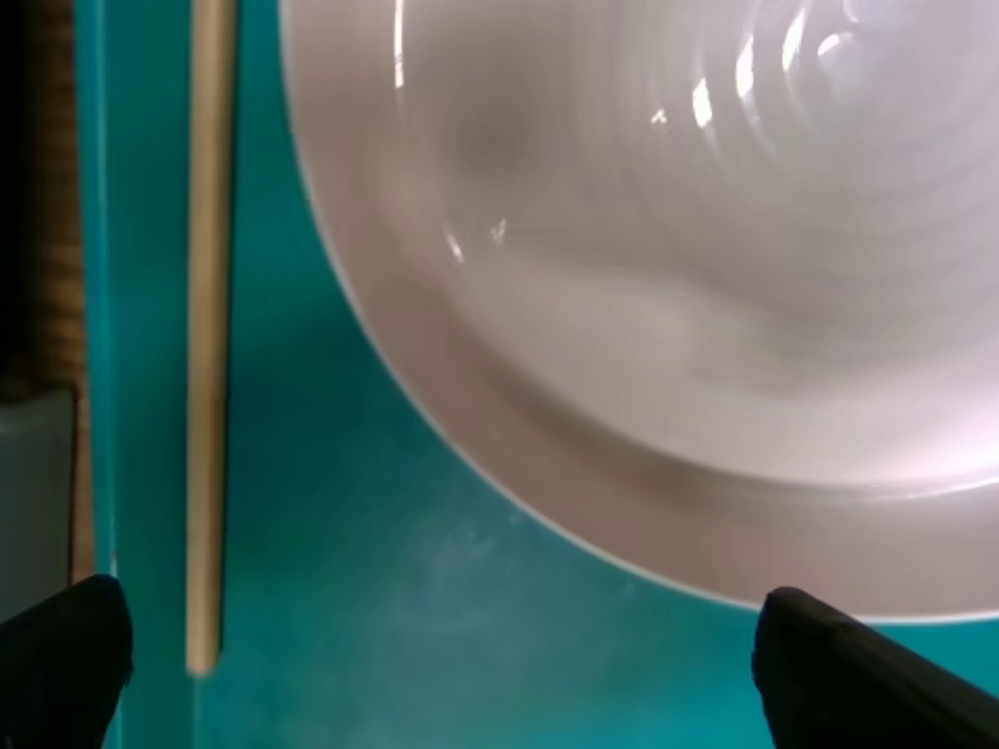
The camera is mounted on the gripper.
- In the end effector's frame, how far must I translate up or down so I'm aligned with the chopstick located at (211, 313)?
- up: 0.026 meters
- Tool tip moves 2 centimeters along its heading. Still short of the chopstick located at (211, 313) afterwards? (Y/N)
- Y
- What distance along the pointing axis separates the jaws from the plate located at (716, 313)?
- about 0.039 meters
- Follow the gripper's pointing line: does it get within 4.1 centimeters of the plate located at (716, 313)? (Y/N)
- N
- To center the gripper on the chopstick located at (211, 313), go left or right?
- left
